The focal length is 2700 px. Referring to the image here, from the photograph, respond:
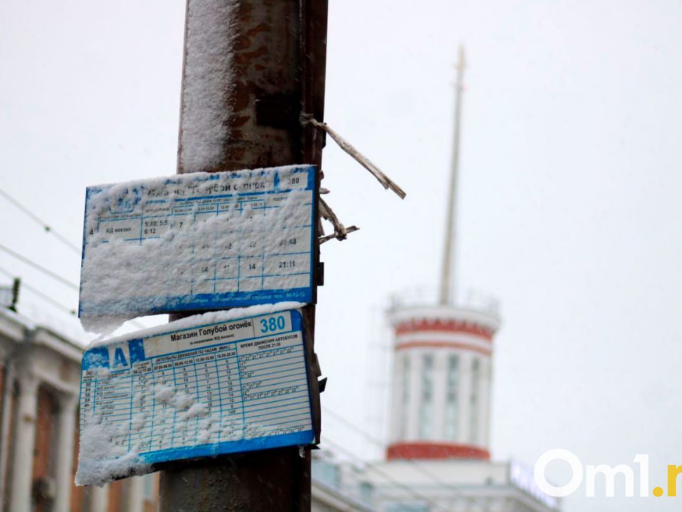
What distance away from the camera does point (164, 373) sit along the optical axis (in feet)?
14.5

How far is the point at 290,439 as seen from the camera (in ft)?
14.1

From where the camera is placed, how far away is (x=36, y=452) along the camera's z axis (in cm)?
6182

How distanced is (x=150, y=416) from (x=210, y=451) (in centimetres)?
15

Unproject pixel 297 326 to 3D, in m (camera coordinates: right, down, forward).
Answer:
(-0.07, 0.11, 4.37)

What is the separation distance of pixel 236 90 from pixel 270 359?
23.3 inches

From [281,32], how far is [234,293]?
622 millimetres

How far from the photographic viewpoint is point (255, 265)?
4.44 meters

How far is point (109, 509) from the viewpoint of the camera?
6607 centimetres

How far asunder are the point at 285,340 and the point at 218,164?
44cm

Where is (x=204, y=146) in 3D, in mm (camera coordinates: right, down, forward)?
(-238, -191, 4707)

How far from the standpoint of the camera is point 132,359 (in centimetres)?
447

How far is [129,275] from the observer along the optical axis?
4.59 m

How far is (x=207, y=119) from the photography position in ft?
15.5

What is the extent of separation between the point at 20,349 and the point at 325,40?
57224mm

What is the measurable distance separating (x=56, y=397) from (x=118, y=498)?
3574 millimetres

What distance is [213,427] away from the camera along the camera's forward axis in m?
4.34

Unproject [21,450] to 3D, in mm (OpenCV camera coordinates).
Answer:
(-7122, 4329, 60260)
